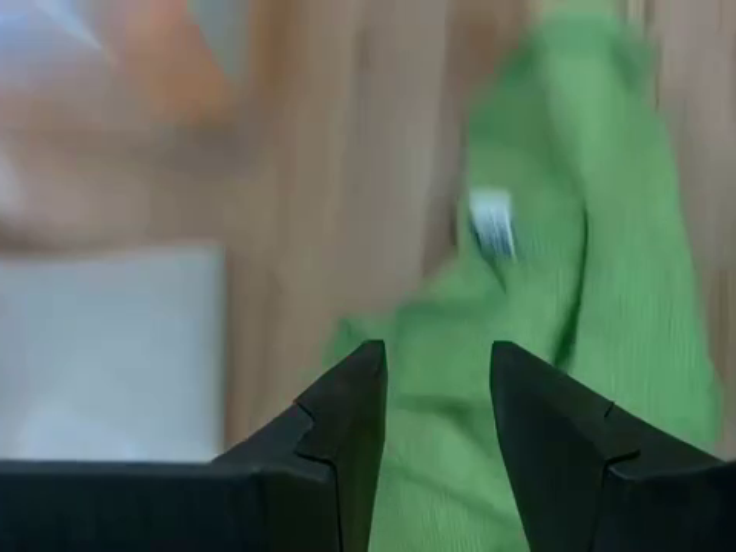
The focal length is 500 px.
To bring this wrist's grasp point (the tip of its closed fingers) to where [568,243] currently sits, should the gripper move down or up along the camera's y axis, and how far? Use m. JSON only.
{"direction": "up", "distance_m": 0.032}

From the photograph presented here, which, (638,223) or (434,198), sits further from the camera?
(434,198)

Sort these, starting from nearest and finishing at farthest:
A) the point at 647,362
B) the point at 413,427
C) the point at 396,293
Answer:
the point at 647,362 → the point at 413,427 → the point at 396,293

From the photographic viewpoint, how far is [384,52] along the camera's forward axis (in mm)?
248

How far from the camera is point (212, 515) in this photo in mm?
36

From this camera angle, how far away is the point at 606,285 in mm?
167

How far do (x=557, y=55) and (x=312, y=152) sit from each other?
11.8 centimetres

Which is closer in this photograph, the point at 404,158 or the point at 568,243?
the point at 568,243

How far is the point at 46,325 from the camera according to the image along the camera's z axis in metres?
0.213

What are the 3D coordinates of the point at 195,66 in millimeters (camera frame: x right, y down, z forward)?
(-61, -75, 181)

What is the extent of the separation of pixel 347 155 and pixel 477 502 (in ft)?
0.541

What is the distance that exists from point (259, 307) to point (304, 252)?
0.109ft

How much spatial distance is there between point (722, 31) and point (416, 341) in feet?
0.727

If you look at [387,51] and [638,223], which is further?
[387,51]

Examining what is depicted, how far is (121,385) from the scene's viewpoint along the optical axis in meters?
0.212

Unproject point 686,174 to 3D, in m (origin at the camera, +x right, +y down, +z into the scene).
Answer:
(0.156, -0.050, 0.233)

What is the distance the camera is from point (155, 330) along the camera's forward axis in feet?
0.705

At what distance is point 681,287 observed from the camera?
16.3 centimetres

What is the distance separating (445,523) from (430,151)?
0.167 meters

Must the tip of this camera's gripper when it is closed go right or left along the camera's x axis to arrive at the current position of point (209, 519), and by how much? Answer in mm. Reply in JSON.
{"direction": "left", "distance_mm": 28}

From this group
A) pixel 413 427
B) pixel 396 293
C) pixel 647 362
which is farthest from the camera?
pixel 396 293

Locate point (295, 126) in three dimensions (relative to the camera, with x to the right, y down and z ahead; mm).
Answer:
(-35, -73, 246)

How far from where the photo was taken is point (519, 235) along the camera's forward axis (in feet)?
0.615

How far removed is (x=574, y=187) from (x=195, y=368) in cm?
17.1

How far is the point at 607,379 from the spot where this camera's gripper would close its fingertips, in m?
0.087

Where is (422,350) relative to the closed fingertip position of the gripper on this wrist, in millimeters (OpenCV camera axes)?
(6, 12, 102)

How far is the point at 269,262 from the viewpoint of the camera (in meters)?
0.239
